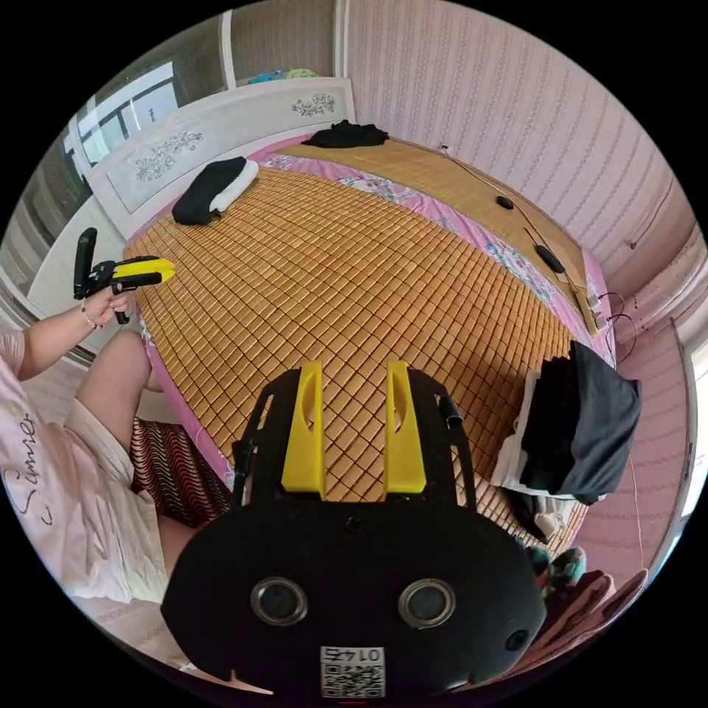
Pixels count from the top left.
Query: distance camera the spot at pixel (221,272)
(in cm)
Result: approximately 40.1 cm
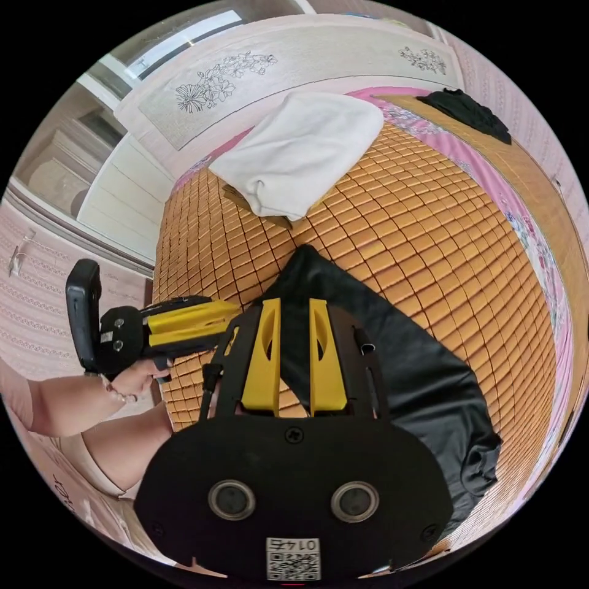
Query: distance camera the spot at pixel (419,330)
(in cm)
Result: approximately 17.1 cm
